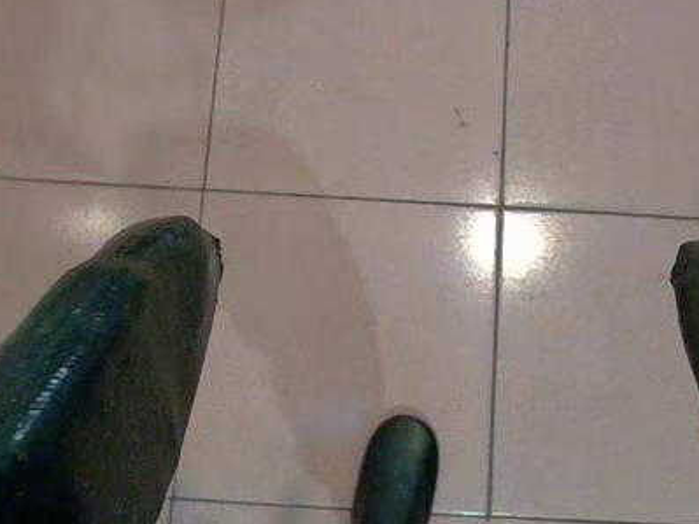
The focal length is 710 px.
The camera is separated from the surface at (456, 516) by 0.652 m.
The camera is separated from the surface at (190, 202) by 0.705 m.
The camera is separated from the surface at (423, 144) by 0.699 m.
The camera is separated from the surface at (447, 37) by 0.712 m.
